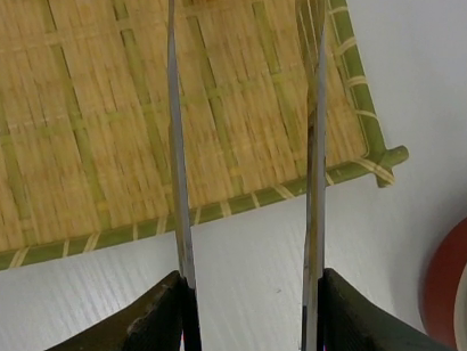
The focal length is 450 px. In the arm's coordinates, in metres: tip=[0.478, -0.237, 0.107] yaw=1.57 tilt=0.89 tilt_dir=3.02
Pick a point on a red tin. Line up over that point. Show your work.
Red tin: at (443, 285)
Spot straight below the gripper: (225, 258)
Error right in the picture ≈ 0.114 m
Error up in the picture ≈ -0.014 m
Picture right, in the arm's axes = (cos(yaw), sin(yaw)) = (cos(1.57), sin(1.57)) = (0.001, 1.000)
Picture up, in the arm's axes = (-sin(yaw), cos(yaw)) = (-1.000, 0.001)
Move = error right × picture right + error up × picture up = 0.114 × (0.001, 1.000) + (-0.014) × (-1.000, 0.001) = (0.014, 0.114) m
Goal = tip + move = (0.478, -0.237) + (0.014, 0.114) = (0.492, -0.123) m
Length of the move = √(0.014² + 0.114²) = 0.115 m
Lined up already (within 0.02 m)? 0.115 ≥ 0.02, so no
